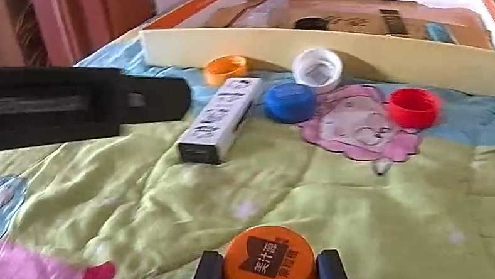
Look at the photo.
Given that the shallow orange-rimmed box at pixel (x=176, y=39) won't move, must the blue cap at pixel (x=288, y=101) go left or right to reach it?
left
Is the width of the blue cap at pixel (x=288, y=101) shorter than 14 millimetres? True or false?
false
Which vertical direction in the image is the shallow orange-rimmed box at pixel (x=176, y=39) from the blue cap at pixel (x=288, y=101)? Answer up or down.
up
